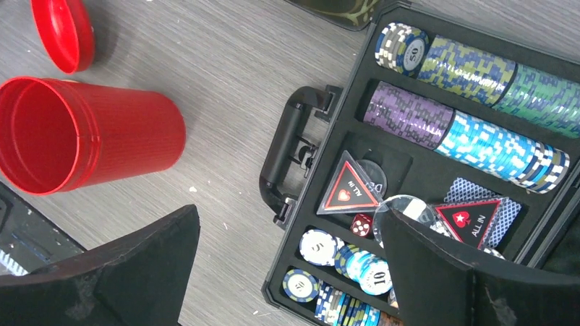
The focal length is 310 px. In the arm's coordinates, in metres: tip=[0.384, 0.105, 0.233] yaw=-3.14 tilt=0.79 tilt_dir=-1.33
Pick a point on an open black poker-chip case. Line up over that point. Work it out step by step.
Open black poker-chip case: pixel (280, 152)
Where the gripper would land: (330, 176)
Error right in the image ~ -0.059 m
Error up in the image ~ 0.022 m
Image right, in the arm's axes = (cos(yaw), sin(yaw)) = (cos(-3.14), sin(-3.14)) = (-1.000, -0.002)
Image up, in the arm's axes = (-sin(yaw), cos(yaw)) = (0.002, -1.000)
Move = error right * image right + error up * image up = -0.059 * (-1.000, -0.002) + 0.022 * (0.002, -1.000) = (0.059, -0.022) m
Target = tip + move = (0.384, 0.105) + (0.059, -0.022) = (0.443, 0.083) m
Distance to move = sqrt(0.059**2 + (-0.022)**2) = 0.063 m
Lined up before the move (within 0.02 m)? 0.063 >= 0.02, so no
